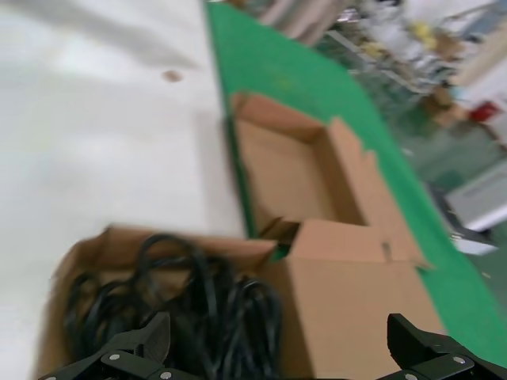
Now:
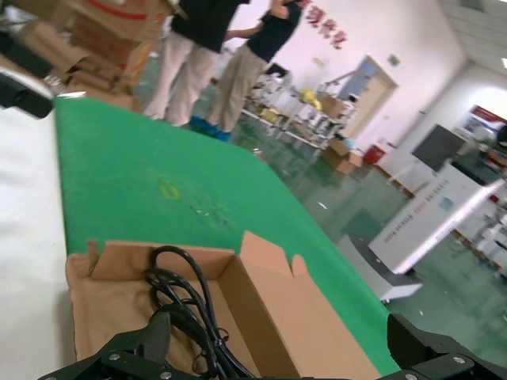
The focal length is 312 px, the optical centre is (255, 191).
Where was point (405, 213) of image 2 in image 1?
[496, 171]
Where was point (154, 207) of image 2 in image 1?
[272, 90]
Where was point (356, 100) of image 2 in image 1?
[480, 42]
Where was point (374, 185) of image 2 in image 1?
[473, 145]
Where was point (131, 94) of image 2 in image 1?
[244, 10]
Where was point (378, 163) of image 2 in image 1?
[486, 122]
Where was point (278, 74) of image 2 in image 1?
[393, 2]
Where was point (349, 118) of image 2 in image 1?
[467, 63]
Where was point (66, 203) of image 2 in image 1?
[221, 72]
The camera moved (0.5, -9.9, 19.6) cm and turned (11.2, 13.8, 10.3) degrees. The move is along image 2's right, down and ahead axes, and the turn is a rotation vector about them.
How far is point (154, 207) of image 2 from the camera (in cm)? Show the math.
In image 1: (272, 90)
Lens distortion: small
Corrected for the turn = (272, 90) rotated by (-11.2, -13.8, -10.3) degrees = (184, 158)
Parallax in y = 158 - 207 = -49 px
Pixels from centre = 158 - 191 = -33 px
Depth = (focal length × move down - pixels from centre × move ahead) / parallax = (312 × (-9.9) - (-33) × 19.6) / (-49) = (-3088.8 - (-646.8)) / (-49) = -2442 / (-49) = 49.8 cm
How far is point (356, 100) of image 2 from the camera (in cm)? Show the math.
In image 1: (480, 42)
Lens distortion: small
Corrected for the turn = (480, 42) rotated by (-11.2, -13.8, -10.3) degrees = (351, 99)
Parallax in x = 351 - 356 = -5 px, too small to triangulate
Estimated depth ≈ 561.8 cm
